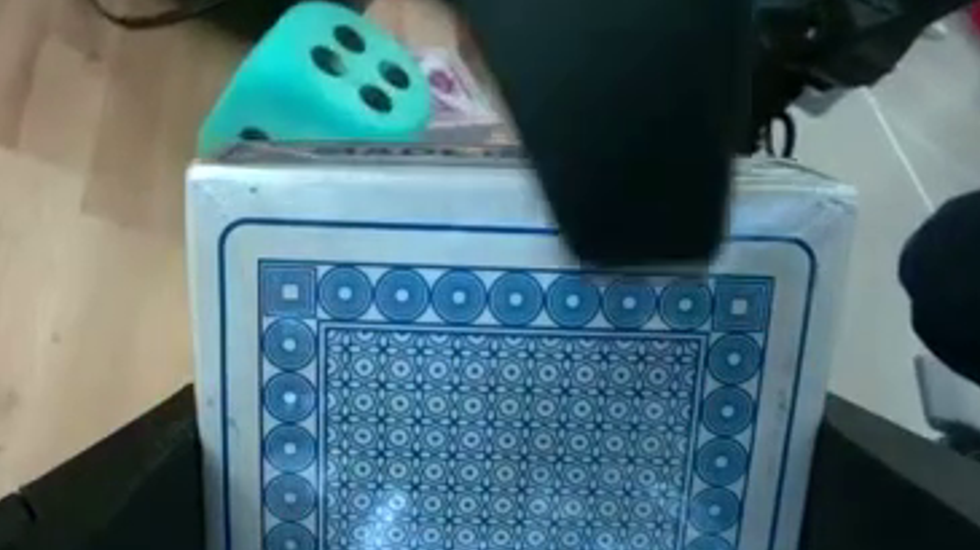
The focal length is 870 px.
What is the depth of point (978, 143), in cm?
446.7
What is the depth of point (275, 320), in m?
0.086
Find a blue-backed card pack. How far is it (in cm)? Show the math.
Position in the image: (516, 476)
Endpoints: (202, 442), (814, 442)
Span in pixels = 814 - 202 = 612 px
Actual span: about 6.4 cm
Distance from the camera = focal length * actual span / span in pixels = 870 * 6.4 / 612 = 9.1 cm
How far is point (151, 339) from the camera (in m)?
0.345
